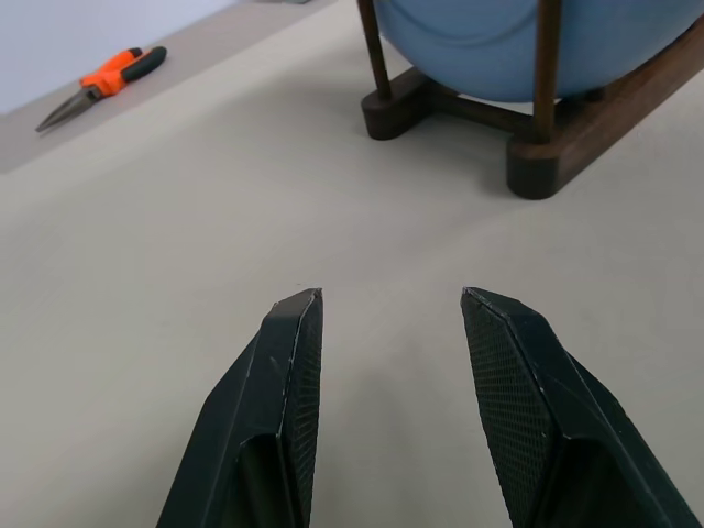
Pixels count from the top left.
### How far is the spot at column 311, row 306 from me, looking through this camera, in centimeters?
8.7 centimeters

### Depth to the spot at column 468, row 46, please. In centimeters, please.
16.8 centimeters

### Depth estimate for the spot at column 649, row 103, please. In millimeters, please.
189 millimeters

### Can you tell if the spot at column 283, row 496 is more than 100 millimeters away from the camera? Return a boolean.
false

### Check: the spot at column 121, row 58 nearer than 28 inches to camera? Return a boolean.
true

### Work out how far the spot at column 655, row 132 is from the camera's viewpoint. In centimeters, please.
18.4 centimeters

